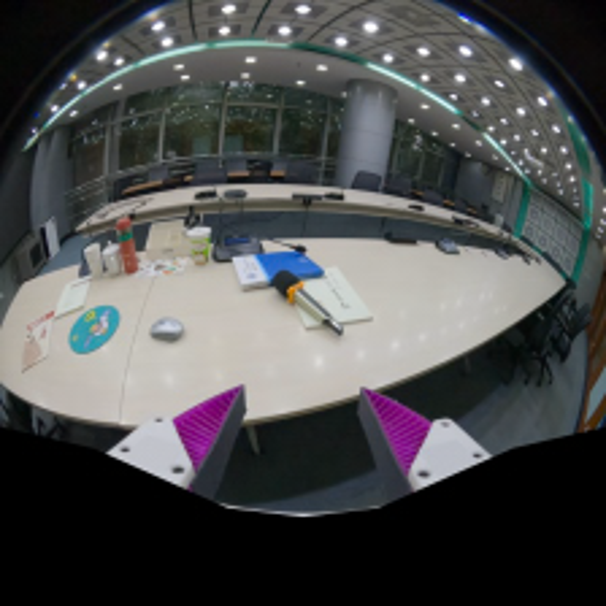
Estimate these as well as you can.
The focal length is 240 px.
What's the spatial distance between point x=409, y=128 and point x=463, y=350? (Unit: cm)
770
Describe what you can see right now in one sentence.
A wide fisheye view of a conference room with long pale curved tables holding various small items, rows of ceiling lights, a round column by the windows, and two gripper fingers at the bottom.
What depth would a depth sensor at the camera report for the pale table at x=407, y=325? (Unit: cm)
69
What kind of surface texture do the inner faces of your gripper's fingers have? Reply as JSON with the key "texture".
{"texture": "ridged"}
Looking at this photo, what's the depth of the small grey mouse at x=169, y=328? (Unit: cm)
52
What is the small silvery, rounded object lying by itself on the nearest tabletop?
It is a computer mouse.
